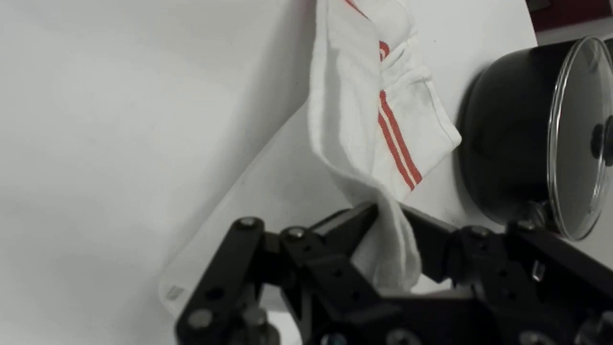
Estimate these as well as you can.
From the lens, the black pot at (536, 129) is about 38.0 centimetres away.
